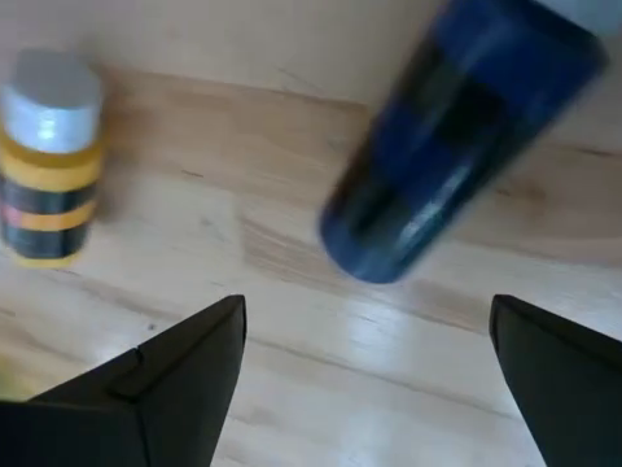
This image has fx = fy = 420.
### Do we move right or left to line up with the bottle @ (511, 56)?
Right

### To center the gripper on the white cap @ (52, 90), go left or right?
Left

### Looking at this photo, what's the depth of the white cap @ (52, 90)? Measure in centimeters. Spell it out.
Thirteen centimetres

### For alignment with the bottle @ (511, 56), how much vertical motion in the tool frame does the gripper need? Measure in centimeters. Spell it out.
Up six centimetres

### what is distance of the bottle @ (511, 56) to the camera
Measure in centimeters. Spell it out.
Eight centimetres

